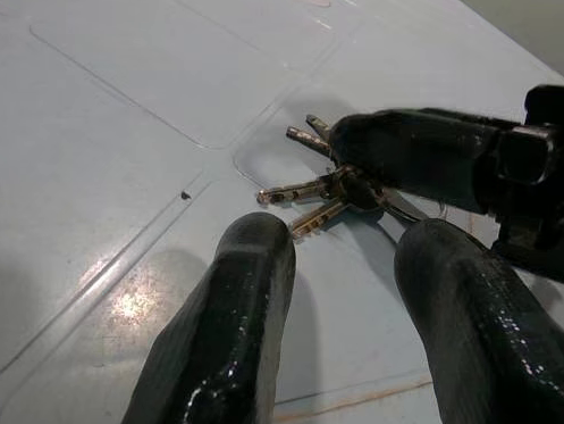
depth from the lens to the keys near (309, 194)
17.7 cm.
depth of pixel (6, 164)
14.2 cm.
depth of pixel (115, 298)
12.1 cm.
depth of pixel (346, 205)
17.9 cm.
